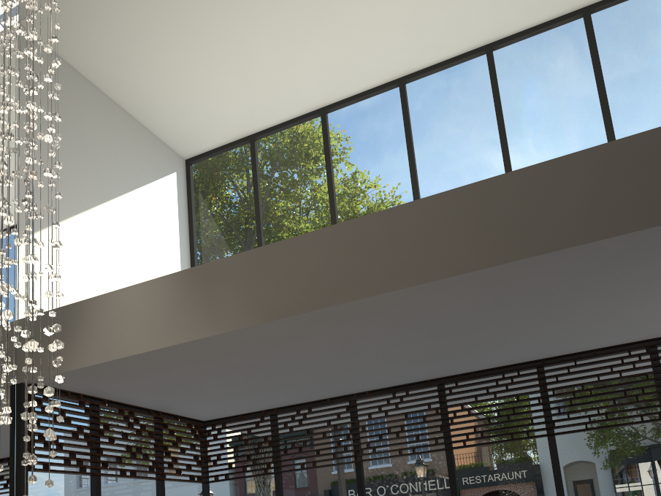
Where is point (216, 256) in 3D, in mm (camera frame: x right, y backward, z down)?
(-1265, -7190, 103)

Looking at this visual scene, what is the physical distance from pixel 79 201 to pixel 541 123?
13.8ft

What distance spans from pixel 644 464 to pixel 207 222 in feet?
16.7

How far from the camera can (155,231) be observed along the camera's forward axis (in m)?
6.84

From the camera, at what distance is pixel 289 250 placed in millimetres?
3974

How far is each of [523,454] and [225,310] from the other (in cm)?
287

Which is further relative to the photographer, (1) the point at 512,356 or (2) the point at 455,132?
(2) the point at 455,132

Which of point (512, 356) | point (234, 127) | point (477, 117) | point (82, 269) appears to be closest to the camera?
point (512, 356)

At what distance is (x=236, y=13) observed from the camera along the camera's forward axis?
19.9ft

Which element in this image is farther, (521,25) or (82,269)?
(521,25)

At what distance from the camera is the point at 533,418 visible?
16.8 feet

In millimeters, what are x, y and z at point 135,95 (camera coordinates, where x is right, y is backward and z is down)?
(-1936, -6820, -1458)

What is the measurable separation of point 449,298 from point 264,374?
182 cm

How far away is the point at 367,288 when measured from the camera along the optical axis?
3663 mm

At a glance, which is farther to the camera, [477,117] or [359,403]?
[477,117]

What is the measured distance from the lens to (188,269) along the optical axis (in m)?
4.25

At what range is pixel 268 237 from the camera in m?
6.99

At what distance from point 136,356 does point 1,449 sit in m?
1.22

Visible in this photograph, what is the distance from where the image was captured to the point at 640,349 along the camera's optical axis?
5040 millimetres

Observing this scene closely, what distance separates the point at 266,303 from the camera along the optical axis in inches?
154

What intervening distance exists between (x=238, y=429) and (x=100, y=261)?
207cm

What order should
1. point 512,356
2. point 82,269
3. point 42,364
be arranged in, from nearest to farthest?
point 42,364 < point 512,356 < point 82,269

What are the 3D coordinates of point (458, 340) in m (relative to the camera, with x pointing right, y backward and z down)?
(0.93, -4.56, 0.65)
